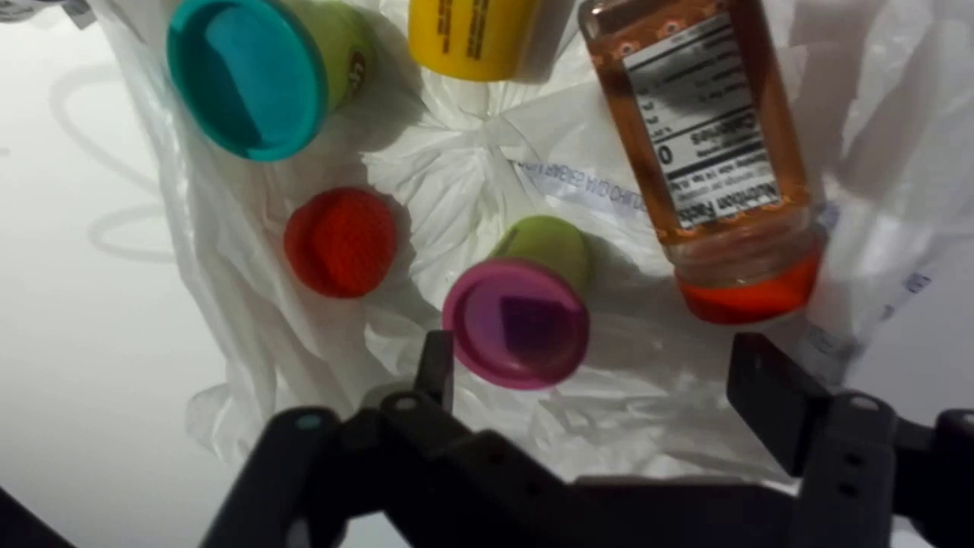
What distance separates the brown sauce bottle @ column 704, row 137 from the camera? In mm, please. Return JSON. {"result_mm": 152}
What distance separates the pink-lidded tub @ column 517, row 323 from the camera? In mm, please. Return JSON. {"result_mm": 178}
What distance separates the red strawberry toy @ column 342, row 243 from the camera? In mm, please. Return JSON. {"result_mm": 215}
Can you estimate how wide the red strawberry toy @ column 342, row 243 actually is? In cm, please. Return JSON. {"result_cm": 4.5}
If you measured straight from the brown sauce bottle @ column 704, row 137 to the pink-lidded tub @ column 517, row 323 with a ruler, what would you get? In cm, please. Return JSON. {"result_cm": 7.7}
